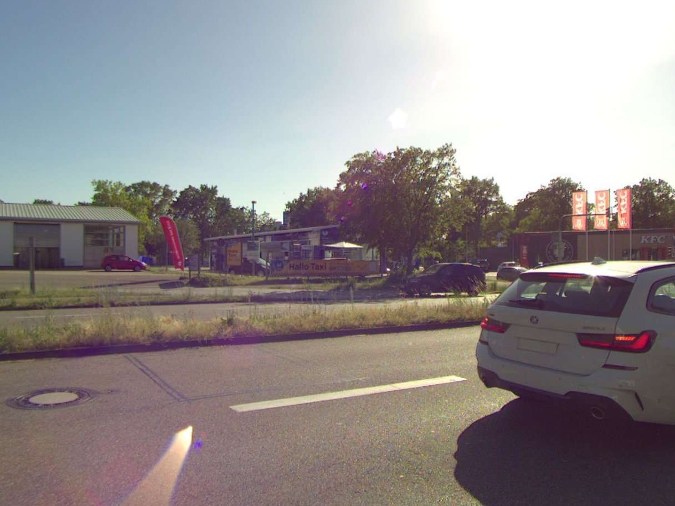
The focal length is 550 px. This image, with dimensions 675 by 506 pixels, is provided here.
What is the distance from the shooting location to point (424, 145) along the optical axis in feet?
114

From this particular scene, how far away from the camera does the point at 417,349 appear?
843 cm

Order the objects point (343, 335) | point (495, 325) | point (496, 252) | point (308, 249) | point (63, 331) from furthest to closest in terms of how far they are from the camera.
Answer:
point (496, 252) > point (308, 249) > point (343, 335) > point (63, 331) > point (495, 325)

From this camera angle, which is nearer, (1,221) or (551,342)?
(551,342)

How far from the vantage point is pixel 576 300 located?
453 cm

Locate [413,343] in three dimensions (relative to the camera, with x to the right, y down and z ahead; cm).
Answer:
(123, 142, 896)

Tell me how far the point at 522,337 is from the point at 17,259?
181 ft

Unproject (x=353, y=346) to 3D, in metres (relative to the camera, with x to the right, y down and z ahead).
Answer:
(0.24, 1.41, 8.60)

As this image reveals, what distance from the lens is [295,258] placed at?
35483 mm

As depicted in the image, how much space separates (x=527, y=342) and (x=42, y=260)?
55.2m

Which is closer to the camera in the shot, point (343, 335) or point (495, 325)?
point (495, 325)

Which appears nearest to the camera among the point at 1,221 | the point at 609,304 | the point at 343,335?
the point at 609,304

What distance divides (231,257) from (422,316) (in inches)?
1027

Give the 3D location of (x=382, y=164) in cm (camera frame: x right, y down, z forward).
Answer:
(295, -560, 3608)

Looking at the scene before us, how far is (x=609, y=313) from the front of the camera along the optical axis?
4.31 metres

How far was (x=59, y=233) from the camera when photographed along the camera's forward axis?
5127 centimetres

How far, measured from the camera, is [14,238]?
4940cm

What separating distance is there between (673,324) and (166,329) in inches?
273

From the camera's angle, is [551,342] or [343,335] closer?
[551,342]

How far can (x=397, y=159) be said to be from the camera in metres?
33.0

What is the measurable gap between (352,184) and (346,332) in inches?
916

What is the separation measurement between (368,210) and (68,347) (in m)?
24.4

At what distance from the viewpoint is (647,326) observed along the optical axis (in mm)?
4367
